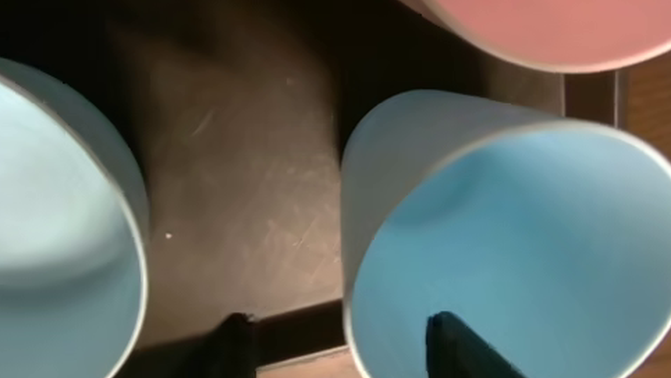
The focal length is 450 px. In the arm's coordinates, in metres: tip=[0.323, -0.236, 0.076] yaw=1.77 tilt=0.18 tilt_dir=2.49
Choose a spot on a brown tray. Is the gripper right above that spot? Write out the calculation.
Brown tray: pixel (251, 163)
Going straight down, the gripper lands at: (305, 196)
Gap right in the image ≈ -0.020 m
Gap up in the image ≈ 0.013 m
Image right, in the arm's axes = (cos(yaw), sin(yaw)) = (cos(1.77), sin(1.77)) = (-0.198, 0.980)
Image up, in the arm's axes = (-sin(yaw), cos(yaw)) = (-0.980, -0.198)
Move = gap right × image right + gap up × image up = -0.020 × (-0.198, 0.980) + 0.013 × (-0.980, -0.198) = (-0.009, -0.022) m
Target = tip + move = (0.323, -0.236) + (-0.009, -0.022) = (0.314, -0.258) m
Length of the move = √((-0.009)² + (-0.022)²) = 0.024 m
Lined up (within 0.02 m)? 0.024 ≥ 0.02, so no
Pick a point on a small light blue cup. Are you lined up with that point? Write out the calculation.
Small light blue cup: pixel (542, 260)
Going straight down, the gripper lands at: (305, 196)
Gap right in the image ≈ 0.061 m
Gap up in the image ≈ 0.002 m
Image right, in the arm's axes = (cos(yaw), sin(yaw)) = (cos(1.77), sin(1.77)) = (-0.198, 0.980)
Image up, in the arm's axes = (-sin(yaw), cos(yaw)) = (-0.980, -0.198)
Move = gap right × image right + gap up × image up = 0.061 × (-0.198, 0.980) + 0.002 × (-0.980, -0.198) = (-0.014, 0.059) m
Target = tip + move = (0.323, -0.236) + (-0.014, 0.059) = (0.309, -0.177) m
Length of the move = √((-0.014)² + 0.059²) = 0.061 m
Lined up (within 0.02 m)? 0.061 ≥ 0.02, so no
